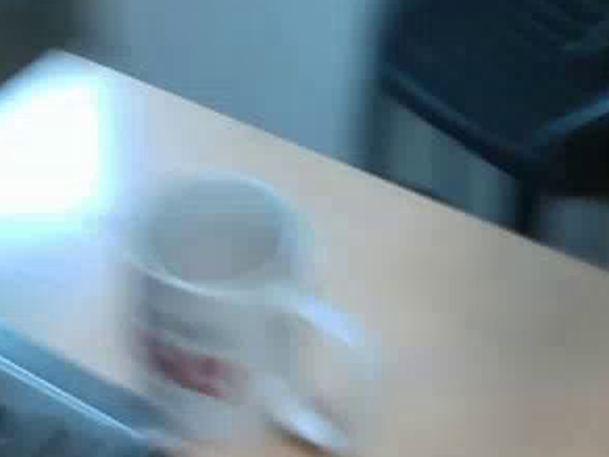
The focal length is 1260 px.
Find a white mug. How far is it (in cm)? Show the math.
Pixel: (220, 253)
Edges: (253, 180), (253, 426)
Size in pixels = 426 - 180 = 246 px
True size ≈ 11.4 cm
Distance from the camera = focal length × true size / size in pixels = 1260 × 11.4 / 246 = 58.4 cm
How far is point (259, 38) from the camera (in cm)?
155.6
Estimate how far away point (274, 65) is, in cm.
156.7
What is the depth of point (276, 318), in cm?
52.8
